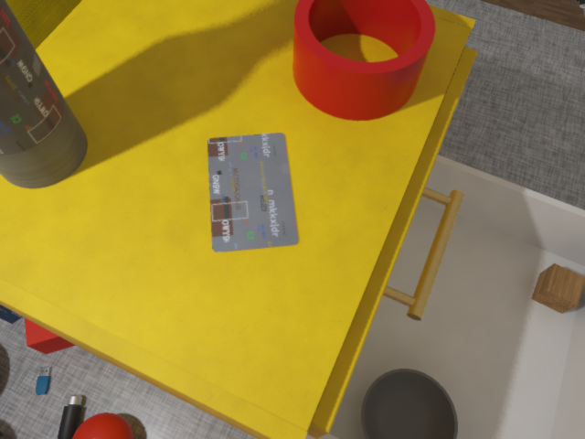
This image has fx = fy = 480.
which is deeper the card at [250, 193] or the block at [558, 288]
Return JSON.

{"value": "block"}

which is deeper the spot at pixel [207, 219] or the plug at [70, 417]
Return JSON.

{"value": "plug at [70, 417]"}

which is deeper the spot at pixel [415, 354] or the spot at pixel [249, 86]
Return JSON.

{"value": "spot at pixel [415, 354]"}

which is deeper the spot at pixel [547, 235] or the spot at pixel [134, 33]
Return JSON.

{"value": "spot at pixel [547, 235]"}

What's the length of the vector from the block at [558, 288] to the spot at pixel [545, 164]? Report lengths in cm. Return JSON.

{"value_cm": 34.5}

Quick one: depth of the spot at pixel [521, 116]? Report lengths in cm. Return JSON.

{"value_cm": 83.3}

